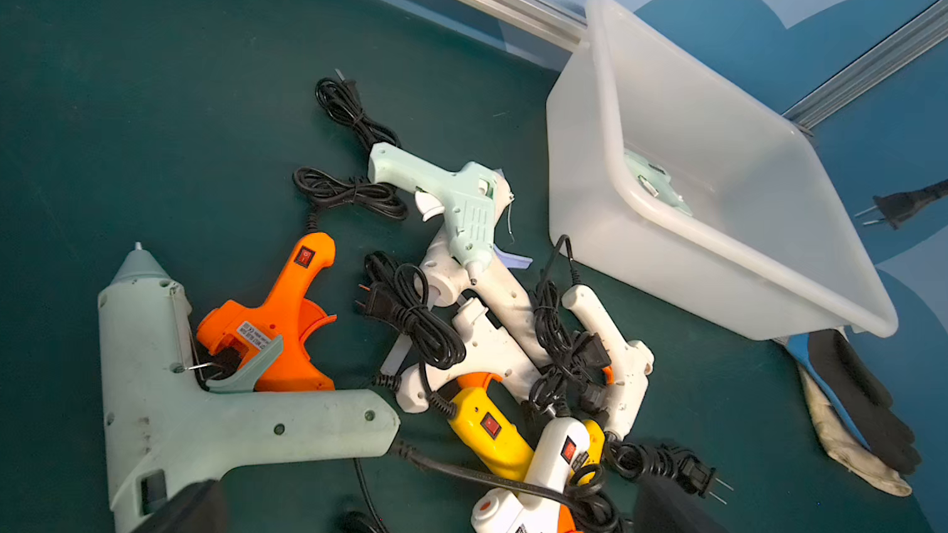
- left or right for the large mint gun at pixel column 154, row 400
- From what I can see, left.
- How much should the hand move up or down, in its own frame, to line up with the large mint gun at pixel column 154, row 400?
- Shift 7.1 centimetres down.
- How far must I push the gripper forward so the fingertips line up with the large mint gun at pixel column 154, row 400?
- The large mint gun at pixel column 154, row 400: 8.7 centimetres.
